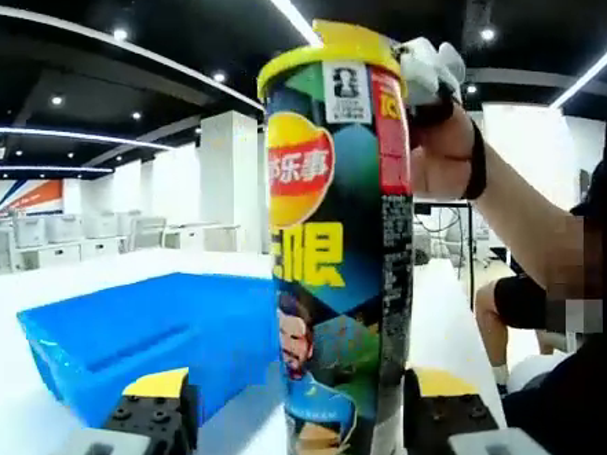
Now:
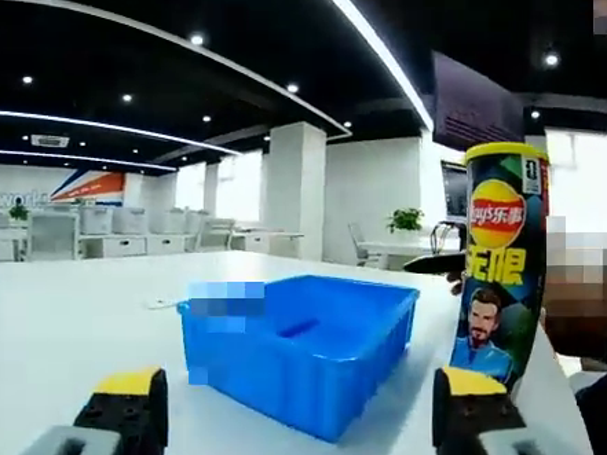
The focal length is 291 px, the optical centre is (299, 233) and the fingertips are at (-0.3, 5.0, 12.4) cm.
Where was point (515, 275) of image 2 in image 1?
[327, 270]
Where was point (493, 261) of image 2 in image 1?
[287, 248]
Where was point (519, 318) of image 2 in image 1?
[350, 341]
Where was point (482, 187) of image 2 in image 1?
[270, 129]
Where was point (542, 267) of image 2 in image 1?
[391, 251]
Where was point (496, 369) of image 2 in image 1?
[327, 412]
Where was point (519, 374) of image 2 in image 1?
[376, 421]
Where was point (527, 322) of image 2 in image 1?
[371, 347]
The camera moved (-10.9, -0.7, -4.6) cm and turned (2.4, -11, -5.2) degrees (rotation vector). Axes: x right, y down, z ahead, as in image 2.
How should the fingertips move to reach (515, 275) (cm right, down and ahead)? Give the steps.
In image 1: (327, 270)
Lens distortion: too large to triangulate
Depth ≈ 14.6 cm
Right of the camera ≈ 13.7 cm
Down from the camera ≈ 2.7 cm
From the fingertips = (right, down, depth) - fingertips = (13.7, 2.7, 14.6) - (-0.3, 5.0, 12.4) = (14.0, -2.3, 2.2) cm
Between the fingers? no
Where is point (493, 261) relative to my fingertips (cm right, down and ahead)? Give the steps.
In image 1: (287, 248)
Lens distortion: too large to triangulate
Depth ≈ 15.7 cm
Right of the camera ≈ 12.5 cm
Down from the camera ≈ 1.8 cm
From the fingertips = (right, down, depth) - fingertips = (12.5, 1.8, 15.7) - (-0.3, 5.0, 12.4) = (12.8, -3.2, 3.3) cm
Between the fingers? no
